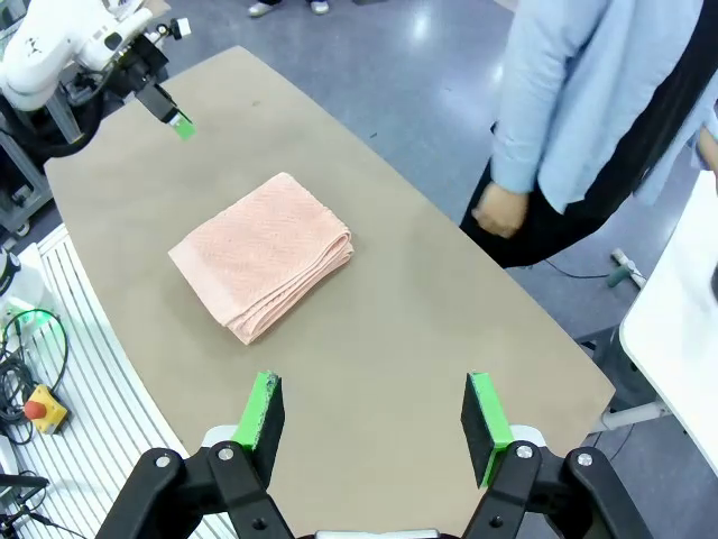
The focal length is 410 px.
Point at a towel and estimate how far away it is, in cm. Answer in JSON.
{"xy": [264, 256], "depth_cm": 62.6}
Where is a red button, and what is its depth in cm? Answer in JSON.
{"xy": [39, 410], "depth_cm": 58.6}
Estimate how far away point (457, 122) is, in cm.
205.4
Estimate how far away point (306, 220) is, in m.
0.653
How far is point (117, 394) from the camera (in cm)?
69.6
